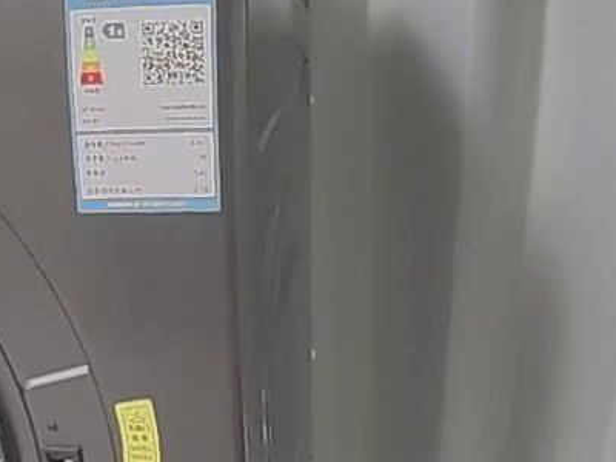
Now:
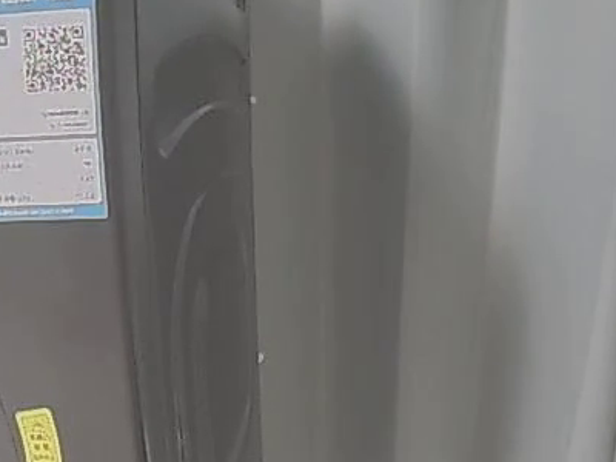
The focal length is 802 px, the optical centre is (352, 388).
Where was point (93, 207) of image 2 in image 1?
[206, 200]
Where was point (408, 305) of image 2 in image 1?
[452, 304]
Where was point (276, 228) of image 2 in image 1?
[322, 227]
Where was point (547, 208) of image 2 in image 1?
[587, 210]
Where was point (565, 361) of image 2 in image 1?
[603, 360]
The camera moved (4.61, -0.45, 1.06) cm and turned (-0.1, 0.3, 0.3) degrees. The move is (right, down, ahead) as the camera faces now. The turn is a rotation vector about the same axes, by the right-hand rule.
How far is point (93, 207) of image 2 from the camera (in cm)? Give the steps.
Match in image 1: (206, 200)
Lens distortion: too large to triangulate
Depth ≈ 34.1 cm
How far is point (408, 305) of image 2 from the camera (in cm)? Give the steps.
Match in image 1: (452, 304)
Lens distortion: small
Without the rotation = (452, 304) rotated by (0.1, -0.3, -0.3) degrees = (447, 302)
Disparity in x = 447 - 408 = 39 px
Pixels from centre = 447 - 352 = 95 px
Depth = (focal length · move right - pixels from centre · move ahead) / disparity = (802 · 4.61 - 95 · 1.06) / 39 = (3697.22 - 100.7) / 39 = 3596.52 / 39 = 92.2 cm
